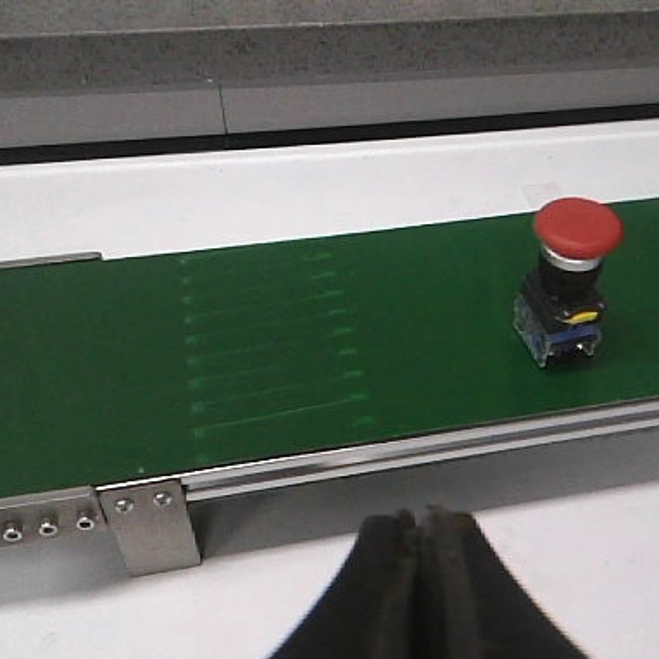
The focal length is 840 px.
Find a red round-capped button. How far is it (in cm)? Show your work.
Location: (578, 228)
Endpoints: (535, 228), (621, 228)
Size in the image = 621 − 535 = 86 px
Physical size ≈ 3.7 cm
Depth = focal length × physical size ÷ size in the image = 840 × 3.7 ÷ 86 = 36.1 cm
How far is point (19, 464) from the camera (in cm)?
35.8
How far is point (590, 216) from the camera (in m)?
0.37
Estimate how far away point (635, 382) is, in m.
0.40
